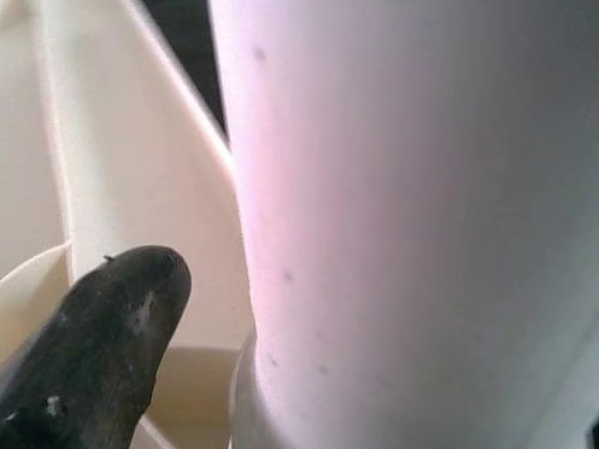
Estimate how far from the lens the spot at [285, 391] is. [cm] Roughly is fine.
The range from the camera to the spot at [285, 391] is 7 centimeters.
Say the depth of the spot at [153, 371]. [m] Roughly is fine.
In camera coordinates, the spot at [153, 371] has a depth of 0.08 meters.
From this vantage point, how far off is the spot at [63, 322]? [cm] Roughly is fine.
From the viewpoint of this photo, the spot at [63, 322] is 7 centimeters away.
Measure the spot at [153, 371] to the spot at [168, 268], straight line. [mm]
In the real scene, the spot at [153, 371] and the spot at [168, 268] are separated by 18 millimeters, point to point.
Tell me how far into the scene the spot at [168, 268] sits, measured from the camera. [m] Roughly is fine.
The camera sees the spot at [168, 268] at a depth of 0.09 meters.
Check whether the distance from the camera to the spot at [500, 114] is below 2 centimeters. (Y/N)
N
